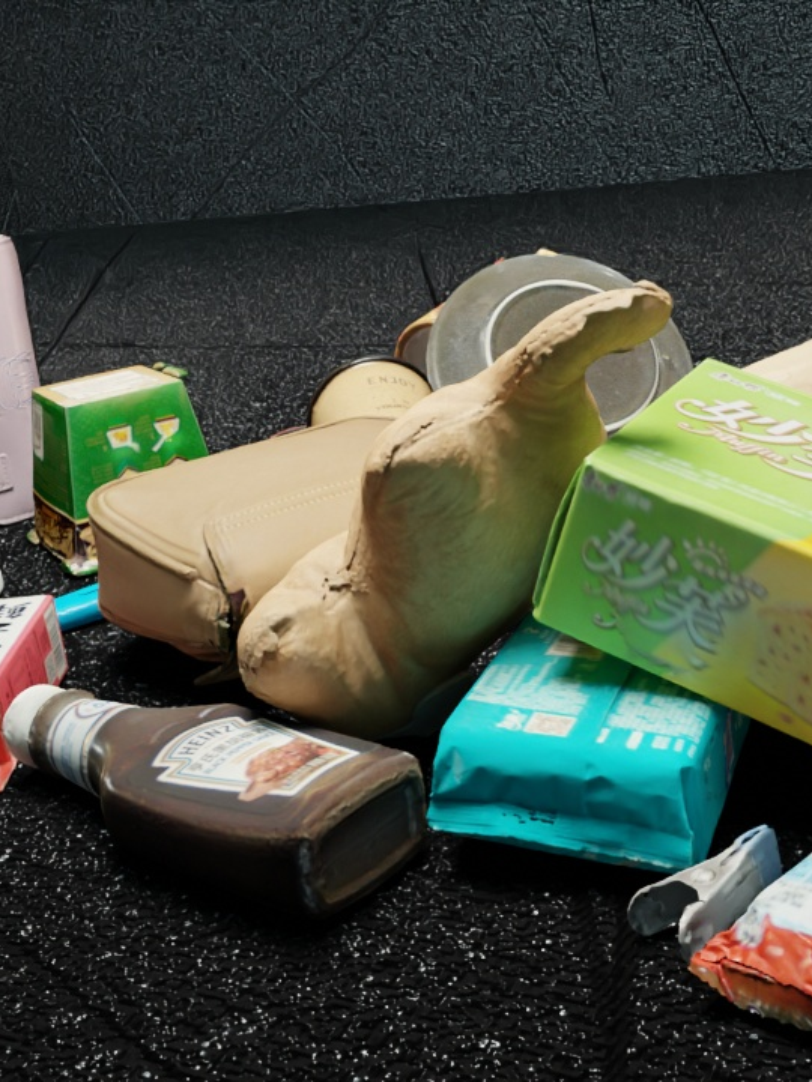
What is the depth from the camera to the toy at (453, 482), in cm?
55.0
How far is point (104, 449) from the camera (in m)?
0.84
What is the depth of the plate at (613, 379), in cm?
88.0
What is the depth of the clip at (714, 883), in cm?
43.3
